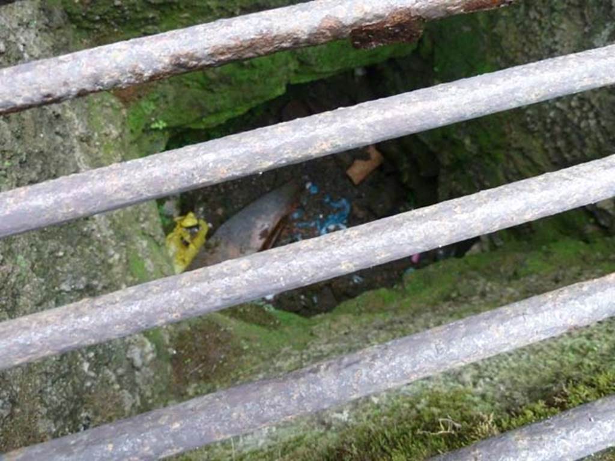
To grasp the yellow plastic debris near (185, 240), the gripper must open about 0.041 meters.
